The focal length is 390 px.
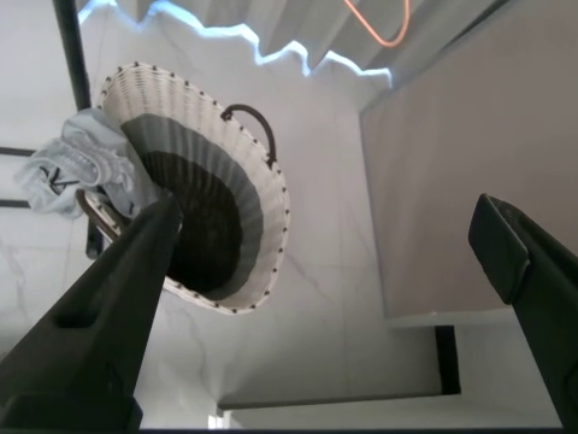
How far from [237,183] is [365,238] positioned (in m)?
0.580

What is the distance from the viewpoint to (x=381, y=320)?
1.306 meters

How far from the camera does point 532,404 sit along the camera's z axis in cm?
101.7

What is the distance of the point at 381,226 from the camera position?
4.446 feet

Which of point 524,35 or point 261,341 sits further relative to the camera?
point 261,341

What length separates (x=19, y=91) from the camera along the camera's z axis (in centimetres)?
109.6

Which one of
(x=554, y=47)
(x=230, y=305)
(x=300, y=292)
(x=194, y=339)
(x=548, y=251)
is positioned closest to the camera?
(x=548, y=251)

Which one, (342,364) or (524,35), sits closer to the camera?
(524,35)

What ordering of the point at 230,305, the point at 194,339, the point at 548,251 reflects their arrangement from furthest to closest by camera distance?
the point at 194,339 > the point at 230,305 > the point at 548,251

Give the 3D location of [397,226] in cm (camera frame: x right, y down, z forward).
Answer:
(35.9, 3.0, 128.6)

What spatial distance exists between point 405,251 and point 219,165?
2.151 feet

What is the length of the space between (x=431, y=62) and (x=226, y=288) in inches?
37.21

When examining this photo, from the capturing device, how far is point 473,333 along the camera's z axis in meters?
1.205

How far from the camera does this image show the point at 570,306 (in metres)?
0.129

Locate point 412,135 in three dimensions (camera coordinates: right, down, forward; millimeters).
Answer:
(402, -265, 1267)

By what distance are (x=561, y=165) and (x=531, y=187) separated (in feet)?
0.263

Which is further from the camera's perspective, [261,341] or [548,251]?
[261,341]

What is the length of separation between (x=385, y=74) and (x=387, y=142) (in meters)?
0.402

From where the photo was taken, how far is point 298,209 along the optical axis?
130.8 cm

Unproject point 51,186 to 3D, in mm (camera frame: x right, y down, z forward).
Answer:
(-414, -53, 683)

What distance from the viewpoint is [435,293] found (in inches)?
44.59

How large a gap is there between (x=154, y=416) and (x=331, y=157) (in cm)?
97.4

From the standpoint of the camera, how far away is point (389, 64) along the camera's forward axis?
60.56 inches
